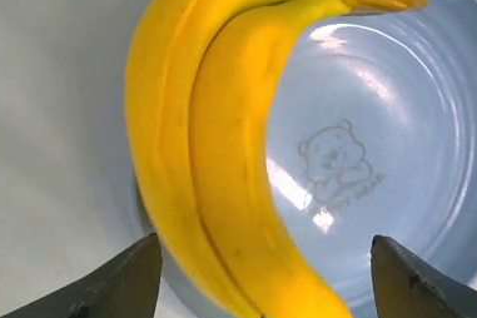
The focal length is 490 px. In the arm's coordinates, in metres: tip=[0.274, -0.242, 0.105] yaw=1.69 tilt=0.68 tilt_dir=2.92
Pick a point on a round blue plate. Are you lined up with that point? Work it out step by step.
Round blue plate: at (398, 120)
Going straight down, the gripper lands at: (252, 231)
Offset right in the picture: about 0.096 m
Offset up in the picture: about 0.024 m
Picture right, in the arm's axes = (cos(yaw), sin(yaw)) = (cos(1.69), sin(1.69)) = (-0.119, 0.993)
Picture up, in the arm's axes = (-sin(yaw), cos(yaw)) = (-0.993, -0.119)
Move = offset right * picture right + offset up * picture up = 0.096 * (-0.119, 0.993) + 0.024 * (-0.993, -0.119) = (-0.035, 0.092) m
New position = tip + move = (0.274, -0.242) + (-0.035, 0.092) = (0.239, -0.150) m
Length of the move = sqrt((-0.035)^2 + 0.092^2) = 0.098 m
Lined up (within 0.02 m)? 0.098 >= 0.02, so no
